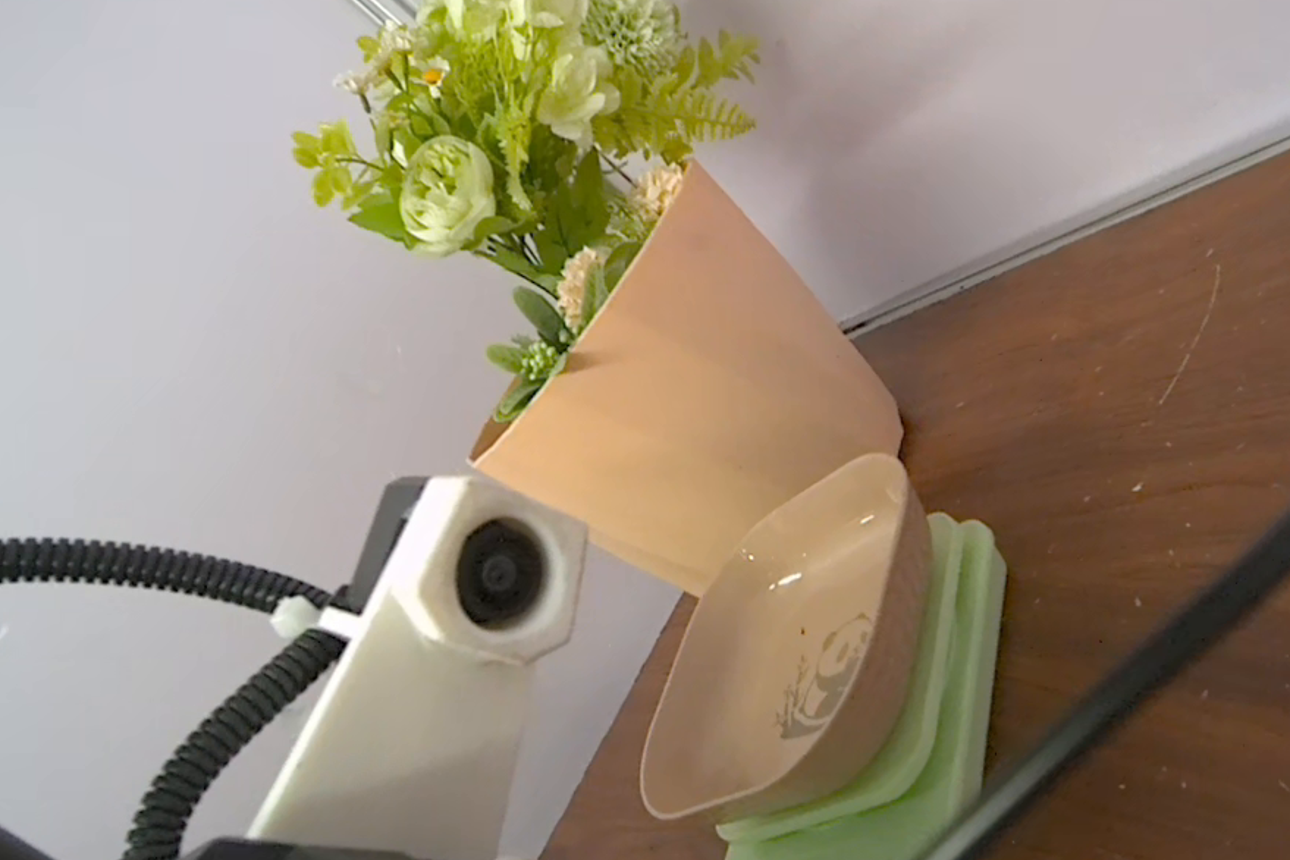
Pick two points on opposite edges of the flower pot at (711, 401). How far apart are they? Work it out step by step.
Actual size ≈ 16.5 cm
Opposite edges: (613, 554), (807, 288)
Apparent size = √((807 - 613)² + (554 - 288)²) = 329 px
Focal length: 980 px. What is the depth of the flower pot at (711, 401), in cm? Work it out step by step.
Distance = focal length × actual size / apparent size = 980 × 16.5 / 329 = 49.1 cm
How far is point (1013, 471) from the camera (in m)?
0.443
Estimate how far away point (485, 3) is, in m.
0.479
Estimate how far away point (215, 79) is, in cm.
66.1
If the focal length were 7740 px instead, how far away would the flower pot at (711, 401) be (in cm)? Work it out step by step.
Distance = focal length × actual size / apparent size = 7740 × 16.5 / 329 = 388.2 cm
